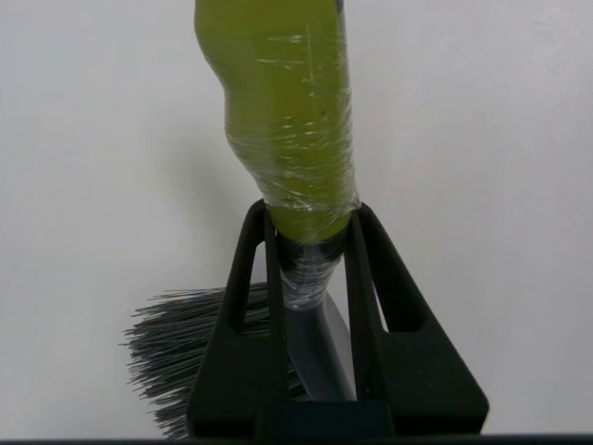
- the spot at (x=134, y=182) depth (centimetres): 26
- lens-to-spot at (x=285, y=240) distance (centimetres): 11
- camera depth of the spot at (x=386, y=225) (centimetres): 22
